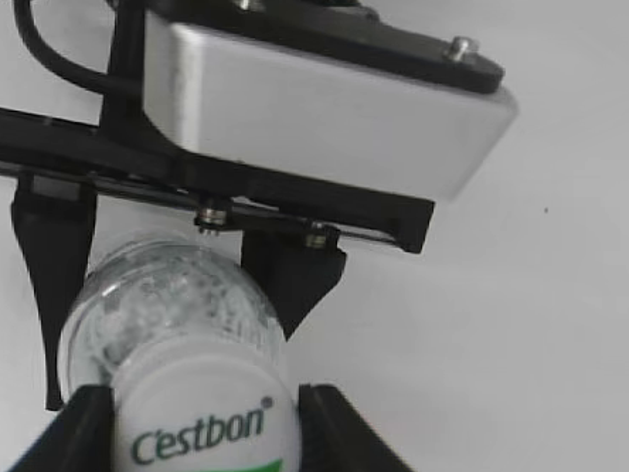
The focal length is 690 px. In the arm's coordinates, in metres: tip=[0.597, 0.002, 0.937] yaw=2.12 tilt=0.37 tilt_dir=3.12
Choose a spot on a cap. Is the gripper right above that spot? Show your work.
Cap: pixel (207, 455)
Where the gripper would land: (208, 440)
Gap right in the picture ≈ -0.003 m
Gap up in the picture ≈ 0.002 m
Picture right, in the arm's axes = (cos(yaw), sin(yaw)) = (cos(2.12), sin(2.12)) = (-0.522, 0.853)
Picture up, in the arm's axes = (-sin(yaw), cos(yaw)) = (-0.853, -0.522)
Move = gap right × picture right + gap up × picture up = -0.003 × (-0.522, 0.853) + 0.002 × (-0.853, -0.522) = (0.000, -0.004) m
Target = tip + move = (0.597, 0.002) + (0.000, -0.004) = (0.597, -0.002) m
Distance to move = √(0.000² + (-0.004)²) = 0.004 m
Lined up (within 0.02 m)? 0.004 < 0.02, so yes
